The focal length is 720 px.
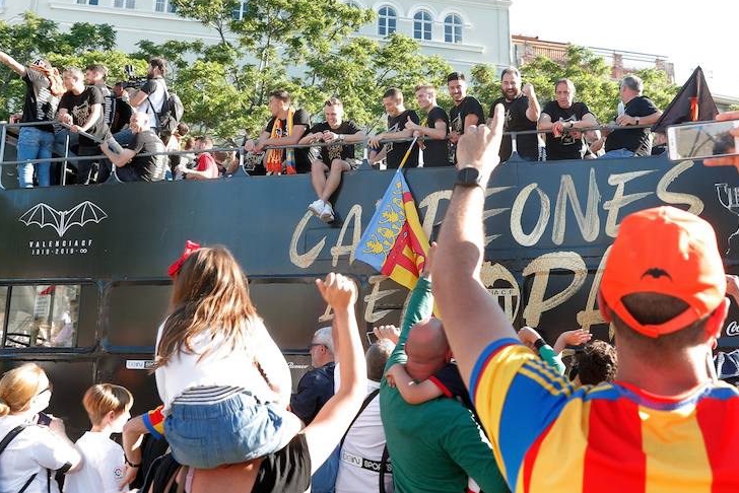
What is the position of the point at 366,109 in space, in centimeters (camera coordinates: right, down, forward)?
(-7, -394, 2063)

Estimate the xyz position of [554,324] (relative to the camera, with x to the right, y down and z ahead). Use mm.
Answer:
(1612, 675, 6253)

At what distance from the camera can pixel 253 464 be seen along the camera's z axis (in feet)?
6.47

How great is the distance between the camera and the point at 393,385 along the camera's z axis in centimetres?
275

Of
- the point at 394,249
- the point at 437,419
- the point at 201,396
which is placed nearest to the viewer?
the point at 201,396

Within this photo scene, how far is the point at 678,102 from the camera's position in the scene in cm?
590

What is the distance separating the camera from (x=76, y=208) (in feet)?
25.1

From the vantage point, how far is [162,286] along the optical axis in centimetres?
733

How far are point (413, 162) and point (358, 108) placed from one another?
12972 millimetres

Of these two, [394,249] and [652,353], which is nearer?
[652,353]

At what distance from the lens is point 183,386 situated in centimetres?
194

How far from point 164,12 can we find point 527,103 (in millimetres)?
28265

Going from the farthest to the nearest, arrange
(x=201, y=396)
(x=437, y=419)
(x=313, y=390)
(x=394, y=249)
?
(x=394, y=249)
(x=313, y=390)
(x=437, y=419)
(x=201, y=396)

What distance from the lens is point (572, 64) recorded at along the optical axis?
2275 centimetres

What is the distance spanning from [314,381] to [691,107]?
3.84m

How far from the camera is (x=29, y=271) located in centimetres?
771

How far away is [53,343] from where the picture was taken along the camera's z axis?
24.5 feet

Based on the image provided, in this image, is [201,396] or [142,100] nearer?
[201,396]

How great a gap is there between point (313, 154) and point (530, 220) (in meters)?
2.33

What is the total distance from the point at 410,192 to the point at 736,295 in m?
4.12

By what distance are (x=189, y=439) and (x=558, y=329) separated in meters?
4.87

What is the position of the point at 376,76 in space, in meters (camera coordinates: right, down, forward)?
(0.20, -5.19, 21.98)

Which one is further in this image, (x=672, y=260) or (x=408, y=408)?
(x=408, y=408)
